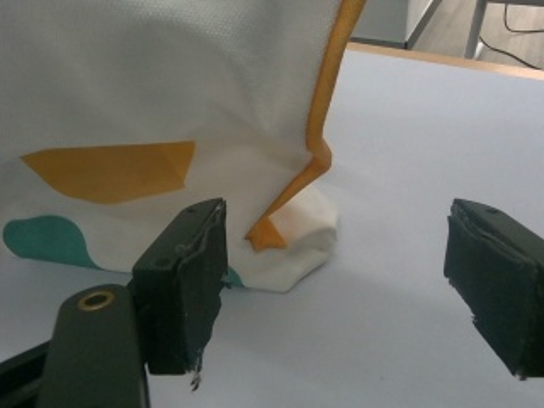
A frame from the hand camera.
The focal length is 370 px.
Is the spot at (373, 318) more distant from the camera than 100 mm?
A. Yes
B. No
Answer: A.
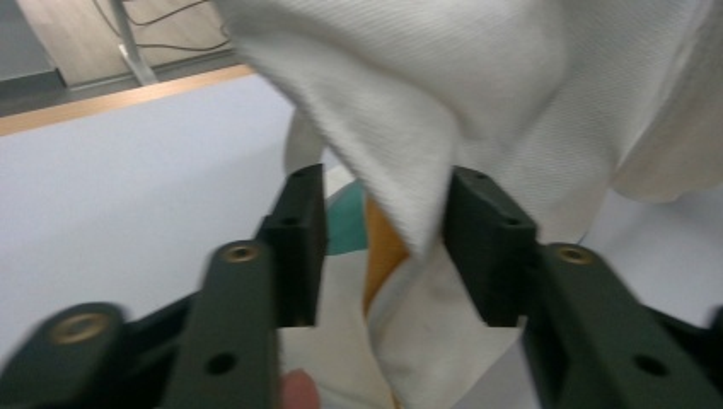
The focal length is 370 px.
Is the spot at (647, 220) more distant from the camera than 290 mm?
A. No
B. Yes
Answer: B.
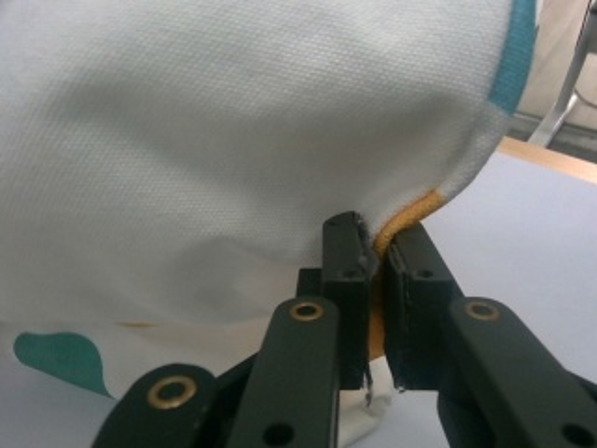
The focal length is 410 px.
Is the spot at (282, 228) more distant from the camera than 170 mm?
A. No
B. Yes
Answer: A.
